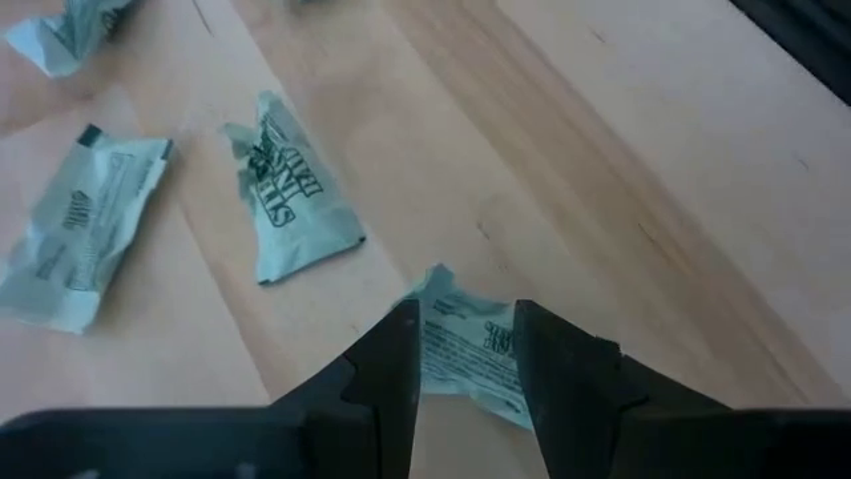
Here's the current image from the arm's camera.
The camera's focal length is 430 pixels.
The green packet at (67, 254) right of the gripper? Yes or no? No
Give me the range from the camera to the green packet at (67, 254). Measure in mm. Approx. 124 millimetres
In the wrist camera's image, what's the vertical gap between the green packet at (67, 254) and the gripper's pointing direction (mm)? Up by 10 millimetres
